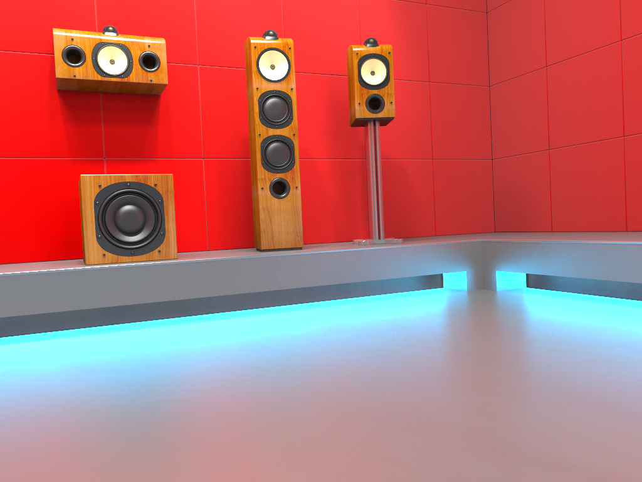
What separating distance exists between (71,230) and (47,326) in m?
0.71

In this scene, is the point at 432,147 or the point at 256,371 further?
the point at 432,147

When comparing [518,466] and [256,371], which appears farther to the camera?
[256,371]

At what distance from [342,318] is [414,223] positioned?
156cm

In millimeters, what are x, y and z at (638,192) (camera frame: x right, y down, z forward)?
(1639, -248, 2870)

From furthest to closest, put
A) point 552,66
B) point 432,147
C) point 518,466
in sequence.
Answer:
1. point 432,147
2. point 552,66
3. point 518,466

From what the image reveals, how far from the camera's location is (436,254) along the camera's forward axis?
269 centimetres

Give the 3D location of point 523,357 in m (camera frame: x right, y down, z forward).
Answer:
(0.53, 0.30, 1.46)

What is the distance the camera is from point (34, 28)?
105 inches

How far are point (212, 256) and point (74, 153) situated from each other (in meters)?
0.94

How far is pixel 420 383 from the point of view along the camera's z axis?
127cm

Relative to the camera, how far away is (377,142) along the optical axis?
2867 mm

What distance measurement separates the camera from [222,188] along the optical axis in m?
3.05

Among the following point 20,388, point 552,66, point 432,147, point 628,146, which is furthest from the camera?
point 432,147

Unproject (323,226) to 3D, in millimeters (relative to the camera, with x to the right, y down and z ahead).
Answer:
(17, -84, 3310)

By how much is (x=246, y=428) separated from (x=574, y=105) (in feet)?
9.56

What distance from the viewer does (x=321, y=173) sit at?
10.8 ft

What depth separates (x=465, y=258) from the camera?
276 centimetres

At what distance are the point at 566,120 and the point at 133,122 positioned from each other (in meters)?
2.44

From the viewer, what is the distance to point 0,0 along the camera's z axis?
2.60 metres

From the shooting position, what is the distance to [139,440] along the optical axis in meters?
1.01

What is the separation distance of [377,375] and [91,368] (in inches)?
31.7

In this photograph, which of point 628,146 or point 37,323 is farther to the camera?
point 628,146
